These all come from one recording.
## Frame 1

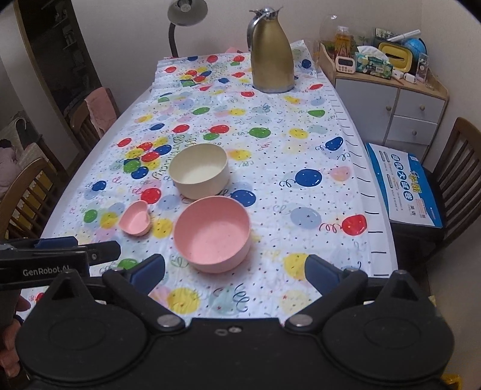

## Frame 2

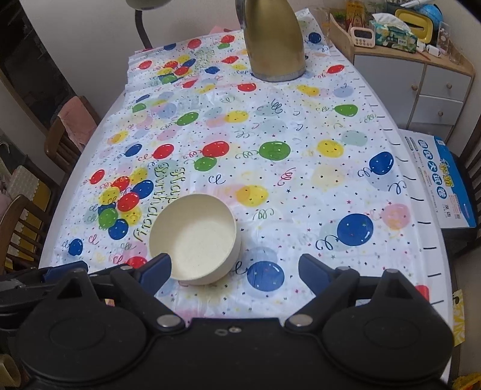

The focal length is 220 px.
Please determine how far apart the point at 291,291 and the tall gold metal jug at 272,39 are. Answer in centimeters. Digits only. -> 48.1
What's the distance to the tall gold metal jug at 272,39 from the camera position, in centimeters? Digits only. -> 38.4
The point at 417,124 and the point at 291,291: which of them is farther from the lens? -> point at 417,124
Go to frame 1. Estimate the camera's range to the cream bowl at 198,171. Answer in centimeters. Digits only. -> 45.0
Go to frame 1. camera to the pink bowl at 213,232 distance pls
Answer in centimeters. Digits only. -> 36.2
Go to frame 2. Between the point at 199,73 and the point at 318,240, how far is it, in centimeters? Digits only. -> 54.4
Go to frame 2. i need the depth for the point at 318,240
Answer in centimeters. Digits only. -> 26.9
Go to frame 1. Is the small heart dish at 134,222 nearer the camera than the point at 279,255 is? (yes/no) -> No
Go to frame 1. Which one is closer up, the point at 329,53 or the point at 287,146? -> point at 287,146
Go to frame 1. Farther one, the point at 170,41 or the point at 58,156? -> point at 58,156
